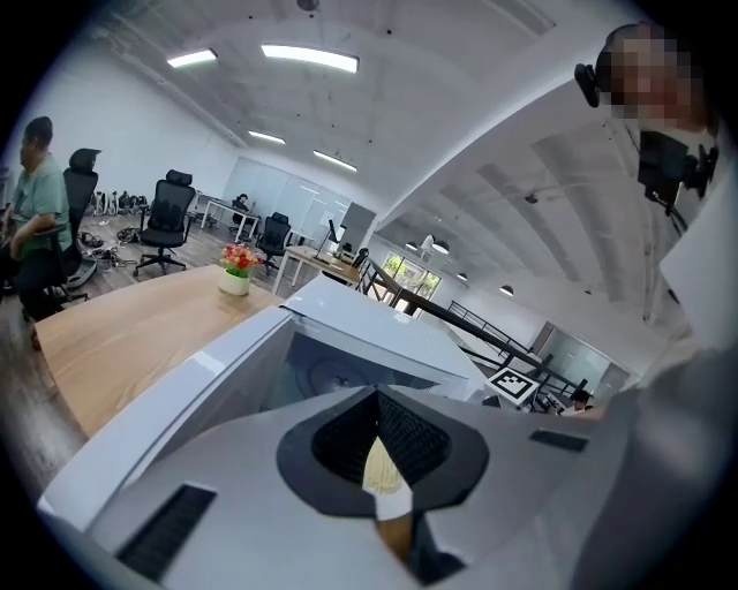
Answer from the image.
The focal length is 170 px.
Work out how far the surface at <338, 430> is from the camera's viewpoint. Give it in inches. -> 2.8
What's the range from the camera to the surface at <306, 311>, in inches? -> 9.6
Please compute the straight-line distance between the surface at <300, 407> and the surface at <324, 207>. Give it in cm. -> 551.1
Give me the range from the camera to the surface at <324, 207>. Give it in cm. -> 469.8
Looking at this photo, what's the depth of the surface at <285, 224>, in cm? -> 298.9
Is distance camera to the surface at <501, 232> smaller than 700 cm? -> Yes.
